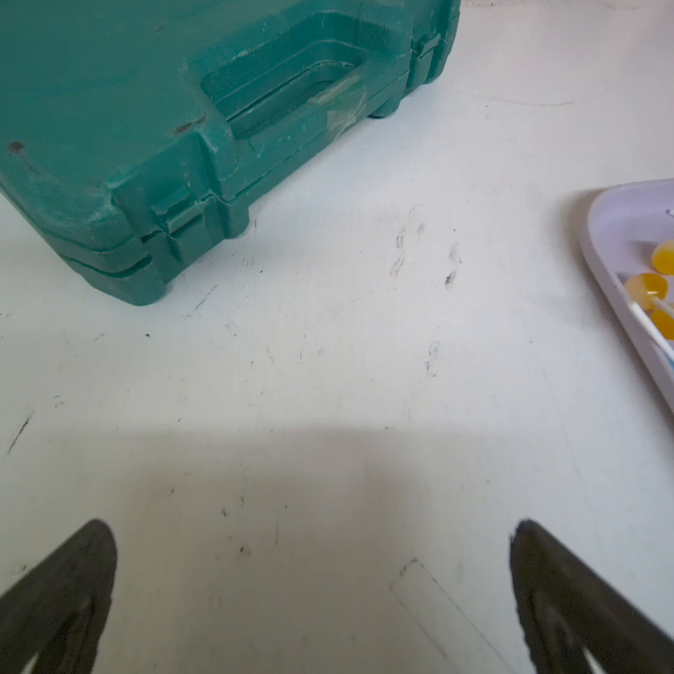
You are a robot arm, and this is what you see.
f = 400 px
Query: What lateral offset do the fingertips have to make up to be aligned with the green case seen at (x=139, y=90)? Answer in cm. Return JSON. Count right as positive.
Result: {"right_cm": -6.8}
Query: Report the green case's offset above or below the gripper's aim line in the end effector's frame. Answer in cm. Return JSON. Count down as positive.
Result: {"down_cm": -9.2}
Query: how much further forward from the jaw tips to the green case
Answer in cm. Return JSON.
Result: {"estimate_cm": 11.3}
